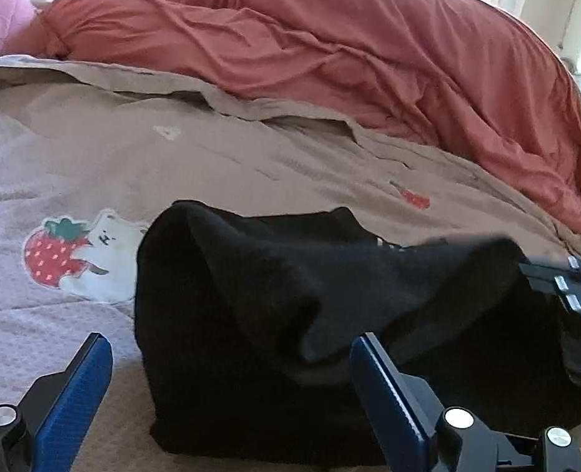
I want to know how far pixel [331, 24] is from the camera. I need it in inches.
About 23.0in
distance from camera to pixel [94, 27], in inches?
About 20.3in
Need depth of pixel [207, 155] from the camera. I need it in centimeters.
About 39.6cm
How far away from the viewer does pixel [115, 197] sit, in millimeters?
About 282mm
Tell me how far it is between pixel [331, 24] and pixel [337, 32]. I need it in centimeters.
About 1.8cm
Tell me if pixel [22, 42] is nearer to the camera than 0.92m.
Yes
